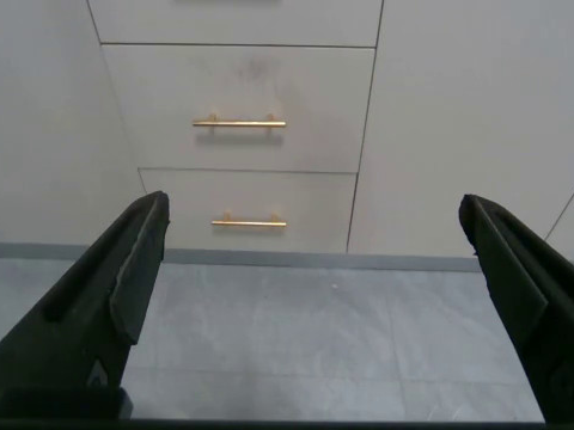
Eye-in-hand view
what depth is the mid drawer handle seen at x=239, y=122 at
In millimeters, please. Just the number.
653
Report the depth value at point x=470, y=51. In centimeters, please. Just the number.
58.1
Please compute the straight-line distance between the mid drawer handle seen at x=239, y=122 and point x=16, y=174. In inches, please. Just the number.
18.6
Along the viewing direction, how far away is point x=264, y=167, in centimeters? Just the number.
73.0
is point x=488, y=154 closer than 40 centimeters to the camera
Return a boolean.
False
